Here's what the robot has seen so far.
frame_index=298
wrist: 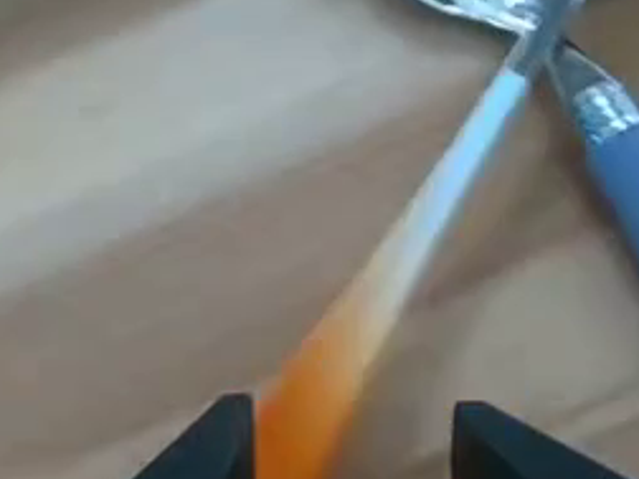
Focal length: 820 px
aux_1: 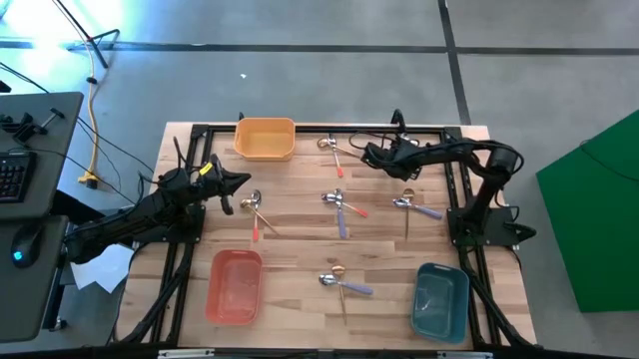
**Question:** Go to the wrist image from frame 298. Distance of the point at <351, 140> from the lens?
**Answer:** 14.5 centimeters

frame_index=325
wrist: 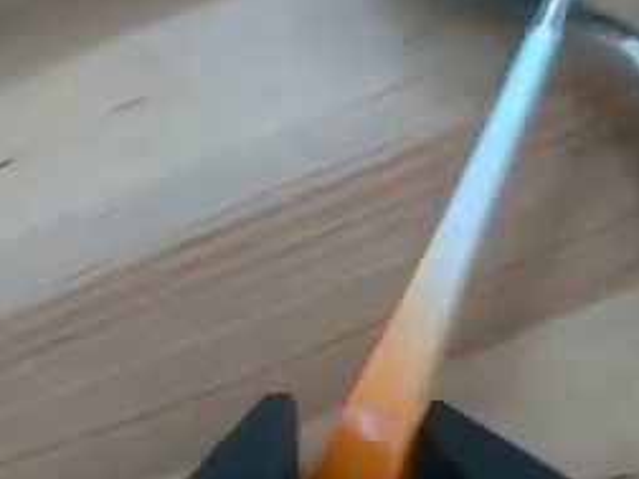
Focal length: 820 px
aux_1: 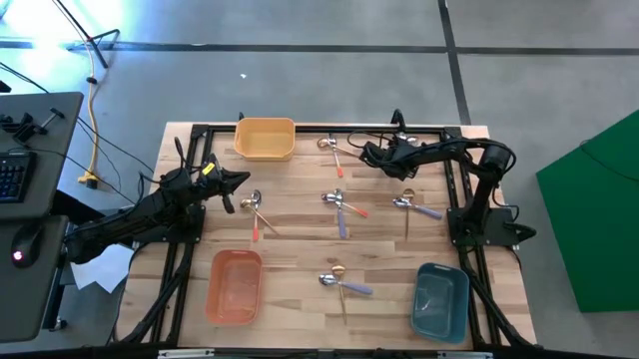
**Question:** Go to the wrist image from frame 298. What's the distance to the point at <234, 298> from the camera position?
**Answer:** 13.7 centimeters

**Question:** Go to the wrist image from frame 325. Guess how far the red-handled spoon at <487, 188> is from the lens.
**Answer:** 10.9 centimeters

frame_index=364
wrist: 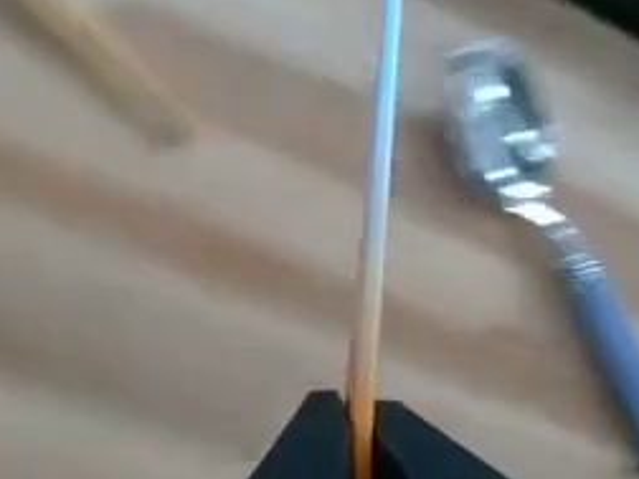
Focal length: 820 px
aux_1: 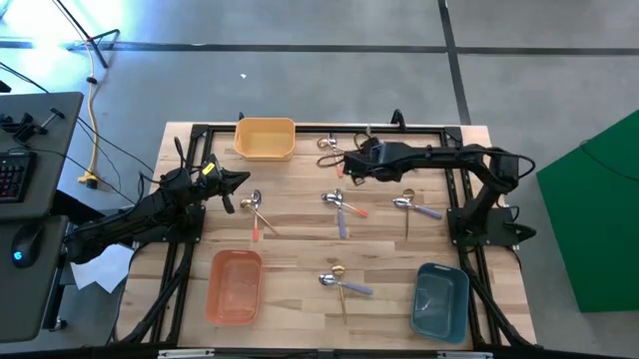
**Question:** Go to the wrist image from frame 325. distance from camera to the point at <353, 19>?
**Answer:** 13.8 centimeters

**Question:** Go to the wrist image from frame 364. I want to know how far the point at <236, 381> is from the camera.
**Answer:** 22.4 centimeters

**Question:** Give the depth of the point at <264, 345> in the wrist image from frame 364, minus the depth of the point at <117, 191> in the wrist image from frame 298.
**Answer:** 8.3 centimeters

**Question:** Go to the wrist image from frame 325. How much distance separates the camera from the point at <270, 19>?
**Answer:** 14.0 centimeters

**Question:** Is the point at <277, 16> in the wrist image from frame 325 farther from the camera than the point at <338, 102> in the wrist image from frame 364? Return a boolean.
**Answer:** false

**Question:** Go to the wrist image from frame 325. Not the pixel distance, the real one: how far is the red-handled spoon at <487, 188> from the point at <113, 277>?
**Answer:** 5.8 centimeters

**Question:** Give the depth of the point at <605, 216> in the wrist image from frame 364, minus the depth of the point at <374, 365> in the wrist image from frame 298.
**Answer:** 14.9 centimeters

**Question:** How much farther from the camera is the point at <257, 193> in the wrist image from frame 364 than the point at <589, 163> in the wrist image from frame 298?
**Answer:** 10.4 centimeters

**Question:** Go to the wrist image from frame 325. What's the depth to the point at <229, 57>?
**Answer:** 13.8 centimeters

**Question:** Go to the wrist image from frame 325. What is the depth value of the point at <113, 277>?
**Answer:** 12.6 centimeters

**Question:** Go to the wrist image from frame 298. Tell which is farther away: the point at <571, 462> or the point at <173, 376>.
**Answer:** the point at <173, 376>

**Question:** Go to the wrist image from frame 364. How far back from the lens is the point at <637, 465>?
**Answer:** 25.9 centimeters

